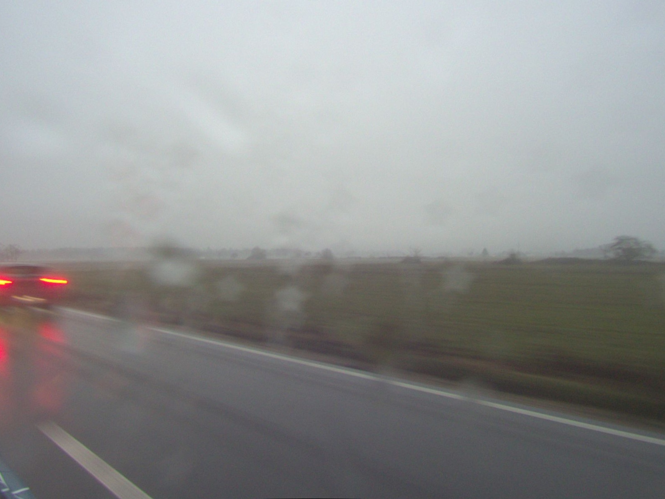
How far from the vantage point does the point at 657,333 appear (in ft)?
44.0

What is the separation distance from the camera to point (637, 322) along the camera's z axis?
15636mm

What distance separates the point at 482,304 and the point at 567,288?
1596cm

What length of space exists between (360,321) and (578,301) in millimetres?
14608

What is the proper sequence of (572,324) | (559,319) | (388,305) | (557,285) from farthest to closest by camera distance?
1. (557,285)
2. (388,305)
3. (559,319)
4. (572,324)

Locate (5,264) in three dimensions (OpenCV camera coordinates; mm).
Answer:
(-7295, 320, 8946)

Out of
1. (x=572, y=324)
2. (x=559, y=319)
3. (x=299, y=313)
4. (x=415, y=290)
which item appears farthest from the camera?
(x=415, y=290)

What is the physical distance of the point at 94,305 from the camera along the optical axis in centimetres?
1012

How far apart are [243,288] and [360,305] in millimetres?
16305

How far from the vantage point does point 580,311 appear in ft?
63.2

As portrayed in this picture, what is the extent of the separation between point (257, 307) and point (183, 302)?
17.4 ft

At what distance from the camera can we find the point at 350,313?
1907 centimetres

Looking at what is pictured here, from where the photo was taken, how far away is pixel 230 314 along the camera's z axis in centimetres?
1846

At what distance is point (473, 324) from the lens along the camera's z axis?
51.9ft

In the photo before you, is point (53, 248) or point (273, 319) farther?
point (273, 319)

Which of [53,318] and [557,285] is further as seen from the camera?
[557,285]

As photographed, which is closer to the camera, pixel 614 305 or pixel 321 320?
pixel 321 320

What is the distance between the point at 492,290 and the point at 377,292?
9.06 metres

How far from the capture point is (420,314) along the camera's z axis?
18.3 metres

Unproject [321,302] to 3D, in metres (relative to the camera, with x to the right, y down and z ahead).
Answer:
(-0.64, 2.92, 23.64)

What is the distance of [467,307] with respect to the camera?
69.8 ft

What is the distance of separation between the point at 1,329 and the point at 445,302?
2007cm

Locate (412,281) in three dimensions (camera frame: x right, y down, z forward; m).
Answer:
(8.54, 3.34, 45.19)
